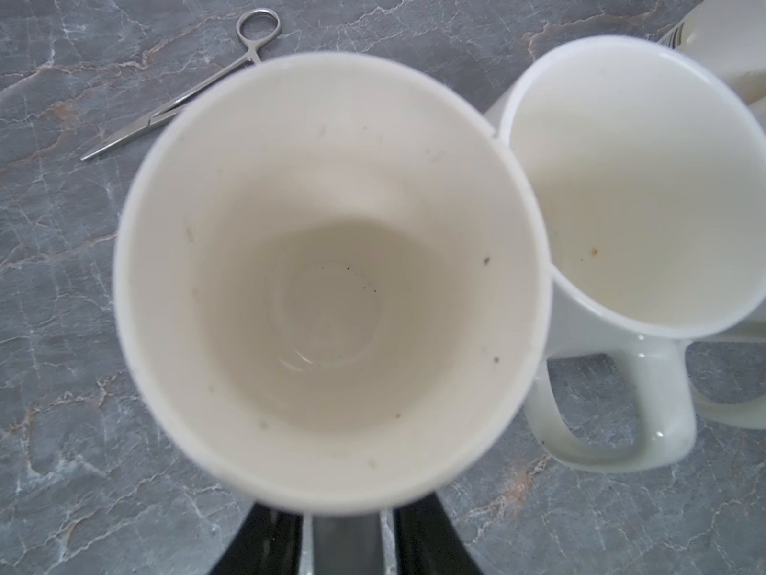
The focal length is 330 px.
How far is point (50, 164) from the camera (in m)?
0.16
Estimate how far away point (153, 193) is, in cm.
6.0
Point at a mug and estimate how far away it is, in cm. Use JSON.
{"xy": [641, 148], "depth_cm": 10.6}
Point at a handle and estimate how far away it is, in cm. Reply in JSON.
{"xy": [650, 364], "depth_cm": 8.7}
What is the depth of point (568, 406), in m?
0.16
